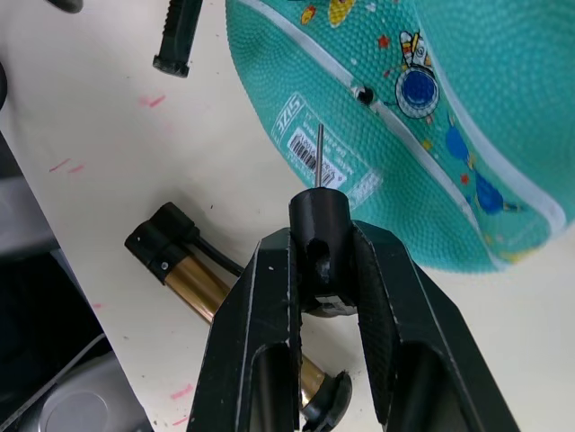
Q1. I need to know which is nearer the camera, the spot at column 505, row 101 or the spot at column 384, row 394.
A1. the spot at column 384, row 394

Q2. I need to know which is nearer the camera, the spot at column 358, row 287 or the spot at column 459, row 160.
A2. the spot at column 358, row 287

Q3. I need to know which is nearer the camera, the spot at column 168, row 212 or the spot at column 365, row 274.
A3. the spot at column 365, row 274

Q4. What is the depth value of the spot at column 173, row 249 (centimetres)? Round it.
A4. 24 cm

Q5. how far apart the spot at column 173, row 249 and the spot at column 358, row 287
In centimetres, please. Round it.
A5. 18 cm

